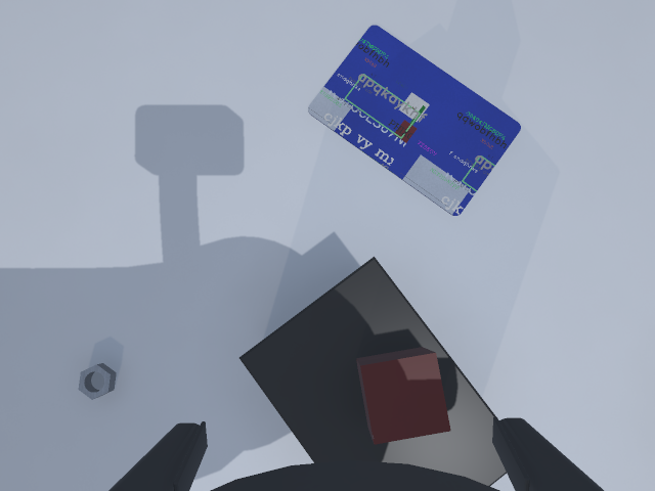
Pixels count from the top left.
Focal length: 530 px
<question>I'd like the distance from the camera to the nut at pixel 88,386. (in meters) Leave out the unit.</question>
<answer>0.229</answer>
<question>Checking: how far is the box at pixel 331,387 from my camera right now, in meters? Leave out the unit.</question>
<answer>0.173</answer>
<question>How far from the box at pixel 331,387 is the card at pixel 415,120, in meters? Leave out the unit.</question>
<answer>0.133</answer>
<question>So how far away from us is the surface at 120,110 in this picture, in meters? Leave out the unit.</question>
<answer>0.247</answer>
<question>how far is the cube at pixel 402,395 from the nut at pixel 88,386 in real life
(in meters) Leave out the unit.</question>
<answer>0.148</answer>
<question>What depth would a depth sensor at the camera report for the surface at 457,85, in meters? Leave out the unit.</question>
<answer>0.248</answer>
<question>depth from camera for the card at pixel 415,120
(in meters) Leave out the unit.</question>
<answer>0.246</answer>
